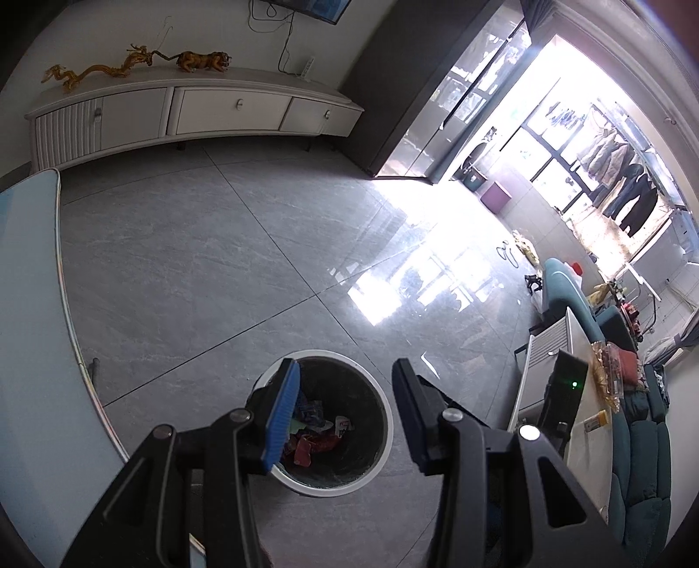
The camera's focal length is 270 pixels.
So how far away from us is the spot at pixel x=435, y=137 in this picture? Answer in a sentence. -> Seen from the camera, the spot at pixel x=435, y=137 lies at a depth of 1.649m.
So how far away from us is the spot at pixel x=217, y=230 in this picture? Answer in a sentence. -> Seen from the camera, the spot at pixel x=217, y=230 lies at a depth of 0.833m.
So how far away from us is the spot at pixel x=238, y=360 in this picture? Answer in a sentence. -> Seen from the camera, the spot at pixel x=238, y=360 lies at a depth of 0.629m.
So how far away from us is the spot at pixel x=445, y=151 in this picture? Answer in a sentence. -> Seen from the camera, the spot at pixel x=445, y=151 lies at a depth of 1.968m.
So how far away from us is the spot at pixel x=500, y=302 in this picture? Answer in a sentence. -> Seen from the camera, the spot at pixel x=500, y=302 lies at a depth of 1.578m.
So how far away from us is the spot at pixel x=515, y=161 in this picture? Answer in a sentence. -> Seen from the camera, the spot at pixel x=515, y=161 lies at a depth of 2.830m.
